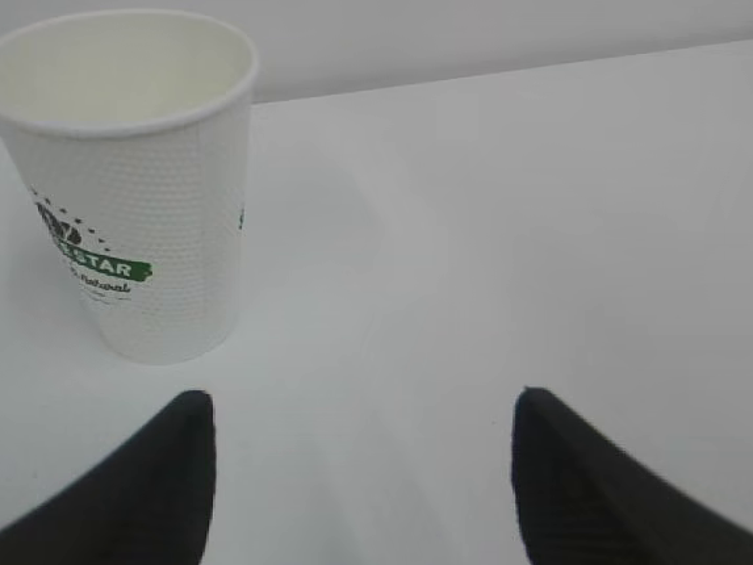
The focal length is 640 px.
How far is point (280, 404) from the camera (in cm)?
25.4
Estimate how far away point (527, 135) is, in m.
0.42
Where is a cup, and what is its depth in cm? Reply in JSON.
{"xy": [130, 184], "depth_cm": 19.3}
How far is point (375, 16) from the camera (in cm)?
44.7
